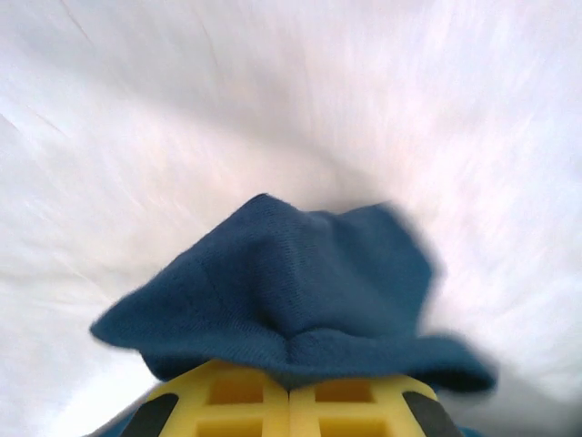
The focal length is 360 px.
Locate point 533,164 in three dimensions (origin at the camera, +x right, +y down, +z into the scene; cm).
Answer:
(17.1, -3.8, 24.5)

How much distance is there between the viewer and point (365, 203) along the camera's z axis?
0.694 feet

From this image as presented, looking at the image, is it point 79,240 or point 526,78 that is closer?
point 79,240

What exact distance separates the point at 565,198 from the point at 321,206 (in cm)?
18.9

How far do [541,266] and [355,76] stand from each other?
192 millimetres

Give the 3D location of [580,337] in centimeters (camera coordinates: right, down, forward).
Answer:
(22.7, 9.0, 27.2)

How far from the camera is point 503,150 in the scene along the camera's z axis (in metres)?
0.236

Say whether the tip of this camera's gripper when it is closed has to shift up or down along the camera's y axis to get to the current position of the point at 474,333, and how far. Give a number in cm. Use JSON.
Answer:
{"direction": "down", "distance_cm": 4.3}

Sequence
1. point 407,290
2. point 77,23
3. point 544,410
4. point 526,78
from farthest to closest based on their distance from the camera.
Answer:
1. point 544,410
2. point 526,78
3. point 407,290
4. point 77,23

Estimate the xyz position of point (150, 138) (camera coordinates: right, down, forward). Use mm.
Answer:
(-67, -40, 176)

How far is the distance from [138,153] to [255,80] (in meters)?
0.071

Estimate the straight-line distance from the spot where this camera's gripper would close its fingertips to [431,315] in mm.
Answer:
170

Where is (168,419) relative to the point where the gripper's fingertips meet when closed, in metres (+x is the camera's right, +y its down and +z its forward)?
(-0.019, -0.004, -0.037)

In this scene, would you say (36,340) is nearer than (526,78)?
Yes

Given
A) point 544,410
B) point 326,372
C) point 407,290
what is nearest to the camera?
point 326,372

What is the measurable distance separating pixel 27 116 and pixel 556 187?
32.5cm

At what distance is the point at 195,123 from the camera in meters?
0.182

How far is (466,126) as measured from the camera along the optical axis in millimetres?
227

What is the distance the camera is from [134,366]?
18.3 centimetres

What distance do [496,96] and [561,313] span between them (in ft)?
0.555

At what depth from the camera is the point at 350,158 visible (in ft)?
0.678

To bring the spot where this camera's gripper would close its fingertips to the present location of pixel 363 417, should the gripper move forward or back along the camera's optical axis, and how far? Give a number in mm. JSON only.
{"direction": "back", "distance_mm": 35}

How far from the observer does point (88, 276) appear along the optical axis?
0.174 m

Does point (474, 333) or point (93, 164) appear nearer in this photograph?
point (93, 164)

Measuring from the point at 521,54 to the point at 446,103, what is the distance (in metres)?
0.068

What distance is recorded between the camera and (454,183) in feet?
0.748

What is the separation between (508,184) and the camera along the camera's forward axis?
0.788 feet
